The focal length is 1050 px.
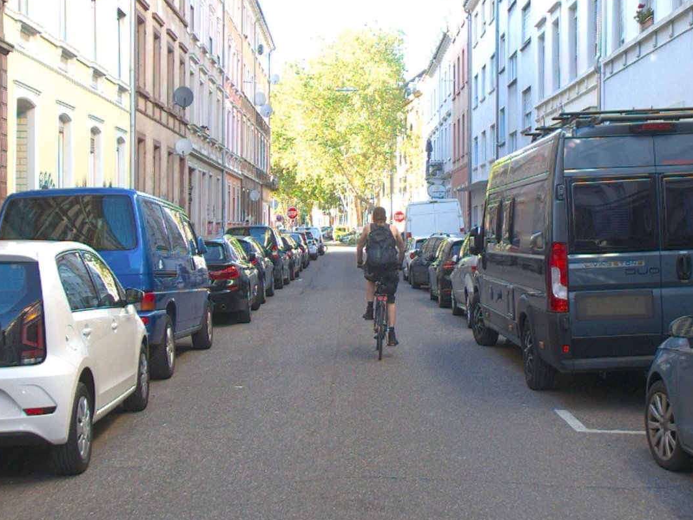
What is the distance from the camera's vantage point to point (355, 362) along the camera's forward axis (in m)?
12.2

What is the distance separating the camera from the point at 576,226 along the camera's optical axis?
9325 mm

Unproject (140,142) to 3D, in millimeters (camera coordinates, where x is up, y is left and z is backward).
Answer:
(3260, 5994, -30643)

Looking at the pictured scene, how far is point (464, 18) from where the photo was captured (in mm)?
53537

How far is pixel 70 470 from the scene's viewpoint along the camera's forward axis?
22.1 feet

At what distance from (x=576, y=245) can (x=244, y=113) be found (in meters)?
51.9

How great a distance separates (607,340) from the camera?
9.29 metres

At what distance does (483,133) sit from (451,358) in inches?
1348

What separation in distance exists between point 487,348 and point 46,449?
798 cm

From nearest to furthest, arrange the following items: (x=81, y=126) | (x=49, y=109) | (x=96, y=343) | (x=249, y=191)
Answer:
1. (x=96, y=343)
2. (x=49, y=109)
3. (x=81, y=126)
4. (x=249, y=191)

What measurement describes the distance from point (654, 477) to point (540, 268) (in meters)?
2.99

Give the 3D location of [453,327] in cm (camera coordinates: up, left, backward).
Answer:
(-103, -172, -1691)

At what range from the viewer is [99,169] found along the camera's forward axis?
25.7 m

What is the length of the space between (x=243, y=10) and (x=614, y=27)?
127 ft

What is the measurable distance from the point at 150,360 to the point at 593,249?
13.4ft

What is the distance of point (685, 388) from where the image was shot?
6.88m

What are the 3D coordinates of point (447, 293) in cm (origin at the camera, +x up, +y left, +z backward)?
(-66, -208, -2176)

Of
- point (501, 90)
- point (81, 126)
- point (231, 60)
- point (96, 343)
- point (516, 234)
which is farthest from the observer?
point (231, 60)

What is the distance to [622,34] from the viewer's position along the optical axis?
23066 mm

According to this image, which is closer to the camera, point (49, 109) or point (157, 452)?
point (157, 452)

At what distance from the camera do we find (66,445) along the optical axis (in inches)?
261

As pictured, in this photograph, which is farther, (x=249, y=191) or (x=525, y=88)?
(x=249, y=191)

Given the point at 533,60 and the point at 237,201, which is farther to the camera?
the point at 237,201
